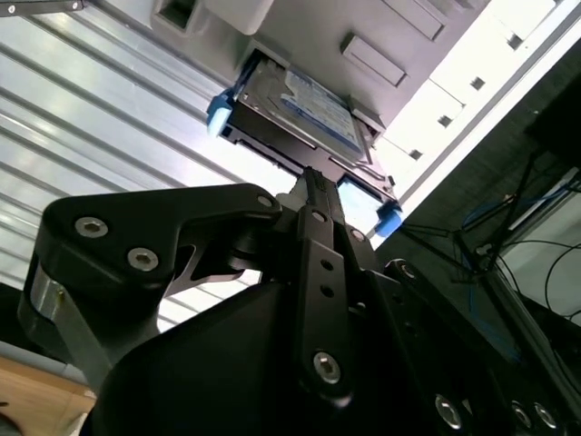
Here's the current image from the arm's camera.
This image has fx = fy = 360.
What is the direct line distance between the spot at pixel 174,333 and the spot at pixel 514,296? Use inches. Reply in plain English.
I get 49.5 inches.
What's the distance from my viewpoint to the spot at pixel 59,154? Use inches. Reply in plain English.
Somewhere near 14.1 inches.
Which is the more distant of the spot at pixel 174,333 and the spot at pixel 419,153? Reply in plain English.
The more distant is the spot at pixel 419,153.
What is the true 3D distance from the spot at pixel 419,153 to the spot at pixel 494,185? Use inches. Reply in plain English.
~41.6 inches
